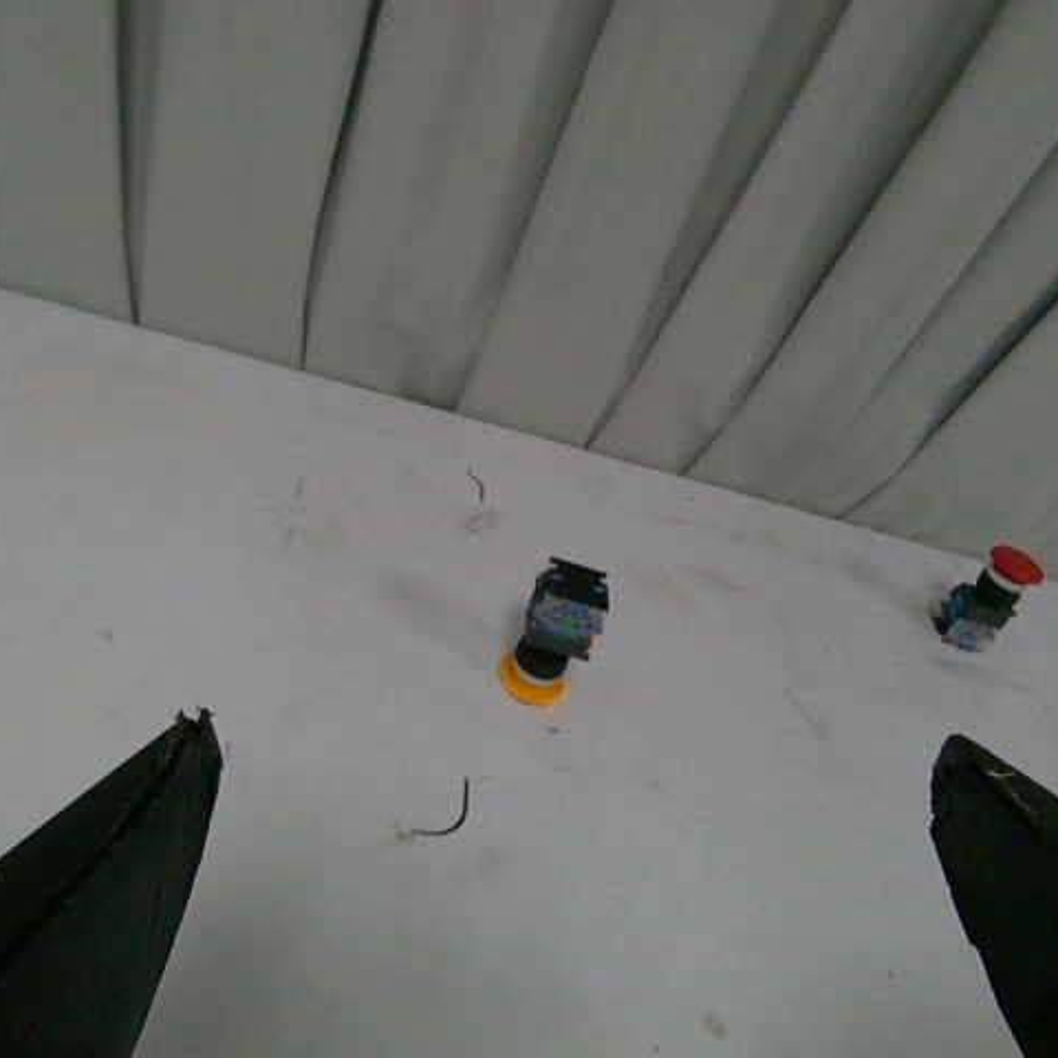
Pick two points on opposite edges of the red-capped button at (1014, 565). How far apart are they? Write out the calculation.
Real size ≈ 3.6 cm
Edges: (992, 554), (1041, 579)
Size in the image = √((1041 - 992)² + (579 - 554)²) = 55 px
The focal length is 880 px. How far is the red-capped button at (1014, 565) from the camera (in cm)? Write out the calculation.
Depth = focal length × real size / size in the image = 880 × 3.6 / 55 = 57.6 cm
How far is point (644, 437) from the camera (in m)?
0.673
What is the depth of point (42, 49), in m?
0.494
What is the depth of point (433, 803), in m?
0.404
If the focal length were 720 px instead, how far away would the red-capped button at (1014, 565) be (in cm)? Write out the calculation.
Depth = focal length × real size / size in the image = 720 × 3.6 / 55 = 47.1 cm
